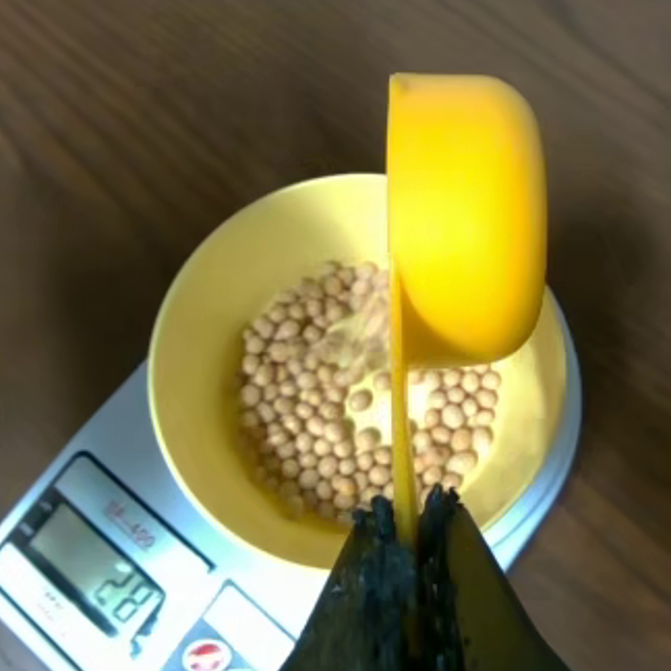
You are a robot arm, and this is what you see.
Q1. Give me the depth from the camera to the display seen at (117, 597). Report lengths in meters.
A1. The display seen at (117, 597) sits about 0.232 meters away.

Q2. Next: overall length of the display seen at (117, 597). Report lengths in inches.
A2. close to 1.9 inches

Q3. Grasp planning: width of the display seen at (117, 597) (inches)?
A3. Close to 0.9 inches.

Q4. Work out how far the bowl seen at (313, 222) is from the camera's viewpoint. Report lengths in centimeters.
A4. Somewhere near 22.0 centimeters.

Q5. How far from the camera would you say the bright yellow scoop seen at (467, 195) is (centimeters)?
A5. Maybe 11.3 centimeters.

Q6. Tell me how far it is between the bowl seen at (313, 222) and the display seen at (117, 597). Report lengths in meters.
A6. Roughly 0.147 meters.

